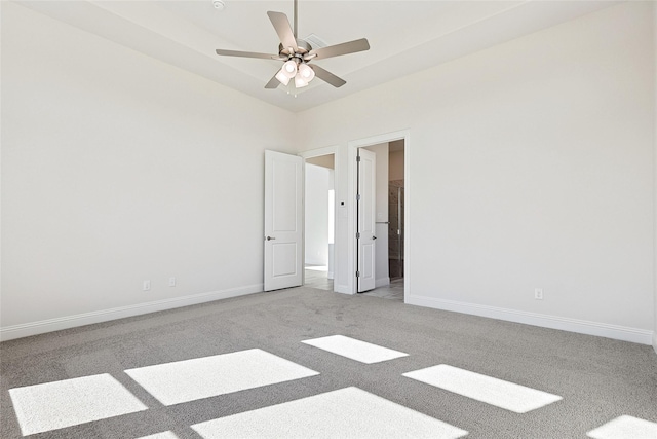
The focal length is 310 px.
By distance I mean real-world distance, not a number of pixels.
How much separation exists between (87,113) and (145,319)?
2.38 m

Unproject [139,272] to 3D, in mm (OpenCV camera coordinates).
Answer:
(-2314, 652, 3836)

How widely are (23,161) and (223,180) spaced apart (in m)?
2.19

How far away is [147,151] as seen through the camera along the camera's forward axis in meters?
3.92

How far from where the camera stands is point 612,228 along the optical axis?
9.90 ft

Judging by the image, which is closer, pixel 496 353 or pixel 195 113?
pixel 496 353

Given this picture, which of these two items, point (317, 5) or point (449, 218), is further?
point (449, 218)

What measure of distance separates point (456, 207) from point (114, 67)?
443 centimetres

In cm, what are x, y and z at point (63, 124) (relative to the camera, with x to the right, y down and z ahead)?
(-276, -98, 327)

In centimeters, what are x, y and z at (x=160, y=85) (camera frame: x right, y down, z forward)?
(-216, -172, 405)

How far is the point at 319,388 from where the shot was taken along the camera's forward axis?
2062 mm

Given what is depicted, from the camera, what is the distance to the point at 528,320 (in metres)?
3.44

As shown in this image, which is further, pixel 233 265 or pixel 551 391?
pixel 233 265

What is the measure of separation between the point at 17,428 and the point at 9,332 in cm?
189

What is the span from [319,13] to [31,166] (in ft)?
11.0

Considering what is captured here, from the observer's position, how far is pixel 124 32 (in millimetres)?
3422

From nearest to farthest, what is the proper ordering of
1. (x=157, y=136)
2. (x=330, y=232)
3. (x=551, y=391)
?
(x=551, y=391) → (x=157, y=136) → (x=330, y=232)

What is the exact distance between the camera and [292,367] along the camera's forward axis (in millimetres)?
2363

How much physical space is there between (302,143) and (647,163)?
15.2ft

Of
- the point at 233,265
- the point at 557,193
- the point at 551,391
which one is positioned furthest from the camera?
the point at 233,265

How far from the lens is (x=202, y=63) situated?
4.07 m

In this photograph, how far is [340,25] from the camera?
375 centimetres

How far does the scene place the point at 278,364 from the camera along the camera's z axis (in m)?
2.42
